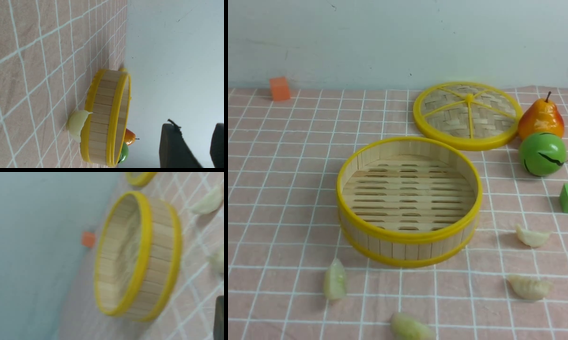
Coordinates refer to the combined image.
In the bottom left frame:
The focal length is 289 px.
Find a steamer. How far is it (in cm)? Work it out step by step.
Position in the image: (159, 255)
Edges: (126, 317), (151, 198)
Size in the image = √((151 − 126)² + (317 − 198)²) = 122 px
True size ≈ 19.2 cm
Distance = focal length × true size / size in the image = 289 × 19.2 / 122 = 45.5 cm
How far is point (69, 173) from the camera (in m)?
0.79
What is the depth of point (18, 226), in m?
0.84
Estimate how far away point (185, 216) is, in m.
0.45
